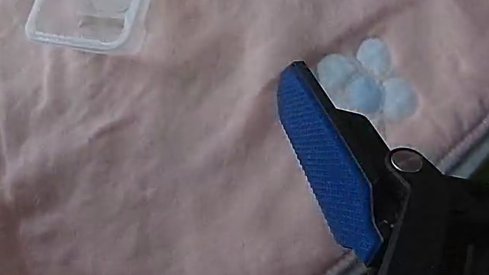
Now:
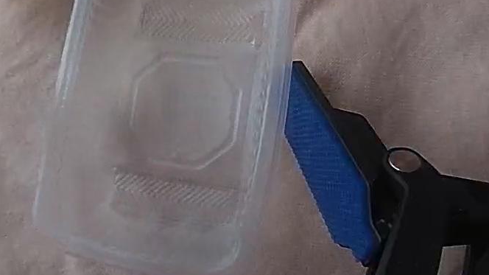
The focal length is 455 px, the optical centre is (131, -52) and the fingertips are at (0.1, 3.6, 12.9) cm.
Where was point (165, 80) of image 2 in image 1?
out of view
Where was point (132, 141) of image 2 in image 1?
[90, 5]
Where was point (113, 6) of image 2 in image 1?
out of view
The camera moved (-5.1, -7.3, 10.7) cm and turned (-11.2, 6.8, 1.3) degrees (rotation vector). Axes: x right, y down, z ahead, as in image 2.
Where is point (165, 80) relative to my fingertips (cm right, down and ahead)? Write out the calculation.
Match in image 1: out of view, so can't triangulate
Estimated depth ≈ 13.6 cm
Right of the camera ≈ 1.0 cm
Down from the camera ≈ 4.1 cm
Offset = (right, down, depth) − fingertips = (1.0, 4.1, 13.6) − (0.1, 3.6, 12.9) = (0.9, 0.5, 0.7) cm
Between the fingers? maybe
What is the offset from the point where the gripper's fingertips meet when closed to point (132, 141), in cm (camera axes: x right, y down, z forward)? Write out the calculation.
Match in image 1: (90, 5)
Lens distortion: noticeable, but triangulation still works here
With the camera's turn undone = (90, 5) rotated by (11.2, -6.8, -1.3) degrees = (35, -83)
Parallax in y = -83 − 141 = -224 px
Pixels from centre = -83 − (-52) = -31 px
Depth = (focal length × move down − pixels from centre × move ahead) / parallax = (455 × (-7.3) − (-31) × 10.7) / (-224) = (-3321.5 − (-331.7)) / (-224) = -2989.8 / (-224) = 13.3 cm
Right of the camera ≈ 0.0 cm
Down from the camera ≈ 6.0 cm
Offset = (right, down, depth) − fingertips = (0.0, 6.0, 13.3) − (0.1, 3.6, 12.9) = (-0.1, 2.4, 0.4) cm
Between the fingers? no
